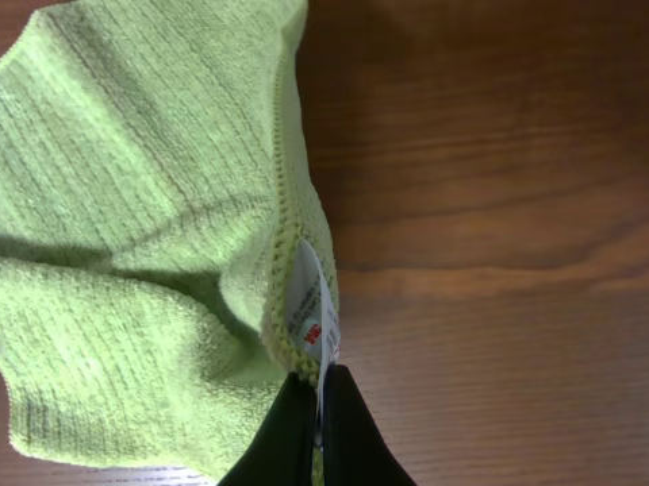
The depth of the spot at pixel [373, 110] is 23 cm.
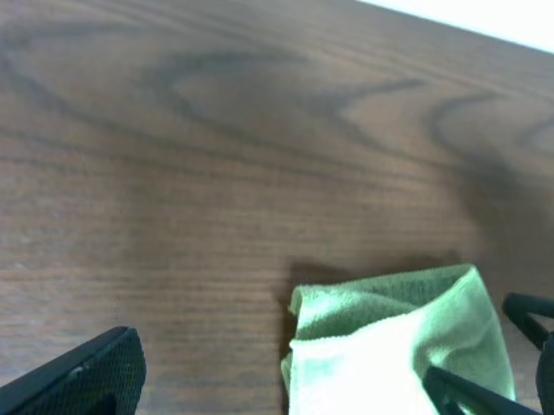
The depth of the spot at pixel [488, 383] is 25 cm.
